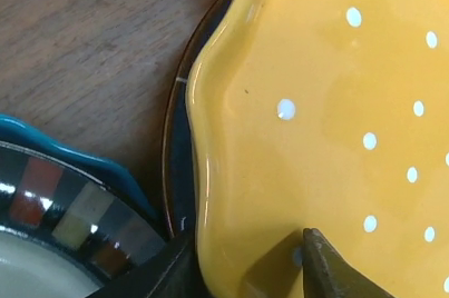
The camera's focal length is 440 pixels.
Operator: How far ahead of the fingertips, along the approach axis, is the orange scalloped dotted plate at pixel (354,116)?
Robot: about 1.7 inches
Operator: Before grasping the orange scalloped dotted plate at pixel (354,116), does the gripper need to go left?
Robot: no
